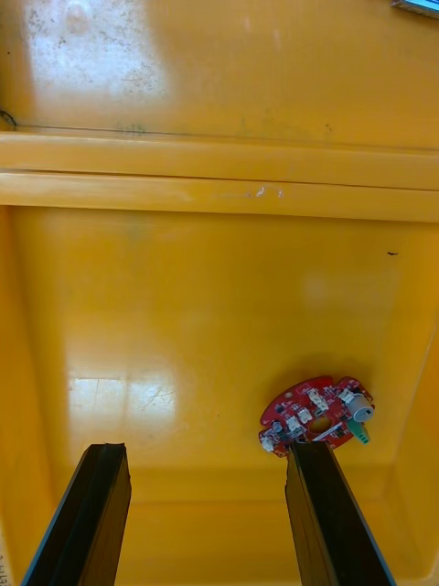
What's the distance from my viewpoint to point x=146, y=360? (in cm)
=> about 26.8 centimeters
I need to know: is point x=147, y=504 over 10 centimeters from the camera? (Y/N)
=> Y
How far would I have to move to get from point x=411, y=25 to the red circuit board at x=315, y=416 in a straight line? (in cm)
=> about 26.1 centimeters
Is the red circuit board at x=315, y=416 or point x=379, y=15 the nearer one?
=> point x=379, y=15
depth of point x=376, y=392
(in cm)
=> about 29.0 centimeters
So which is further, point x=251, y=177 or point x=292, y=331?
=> point x=292, y=331
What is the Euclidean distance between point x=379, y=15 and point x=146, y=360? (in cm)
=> about 26.0 centimeters
